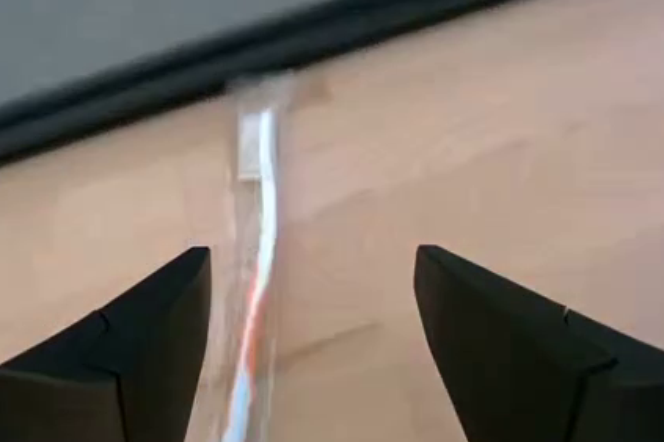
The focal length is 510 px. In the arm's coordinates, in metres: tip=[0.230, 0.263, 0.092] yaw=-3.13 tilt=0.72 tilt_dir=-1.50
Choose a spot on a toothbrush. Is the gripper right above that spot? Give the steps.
Toothbrush: at (258, 226)
Going straight down, the gripper lands at: (304, 314)
Gap right in the picture ≈ -0.019 m
Gap up in the picture ≈ 0.036 m
Picture right, in the arm's axes = (cos(yaw), sin(yaw)) = (cos(-3.13), sin(-3.13)) = (-1.000, -0.012)
Picture up, in the arm's axes = (-sin(yaw), cos(yaw)) = (0.012, -1.000)
Move = gap right × picture right + gap up × picture up = -0.019 × (-1.000, -0.012) + 0.036 × (0.012, -1.000) = (0.019, -0.036) m
New position = tip + move = (0.230, 0.263) + (0.019, -0.036) = (0.249, 0.227) m
Length of the move = √(0.019² + (-0.036)²) = 0.041 m
Lined up (within 0.02 m)? 0.041 ≥ 0.02, so no
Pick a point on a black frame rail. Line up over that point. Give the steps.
Black frame rail: at (228, 41)
Going straight down, the gripper lands at: (304, 314)
Gap right in the picture ≈ -0.033 m
Gap up in the picture ≈ 0.126 m
Picture right, in the arm's axes = (cos(yaw), sin(yaw)) = (cos(-3.13), sin(-3.13)) = (-1.000, -0.012)
Picture up, in the arm's axes = (-sin(yaw), cos(yaw)) = (0.012, -1.000)
Move = gap right × picture right + gap up × picture up = -0.033 × (-1.000, -0.012) + 0.126 × (0.012, -1.000) = (0.035, -0.126) m
New position = tip + move = (0.230, 0.263) + (0.035, -0.126) = (0.265, 0.137) m
Length of the move = √(0.035² + (-0.126)²) = 0.131 m
Lined up already (within 0.02 m)? 0.131 ≥ 0.02, so no
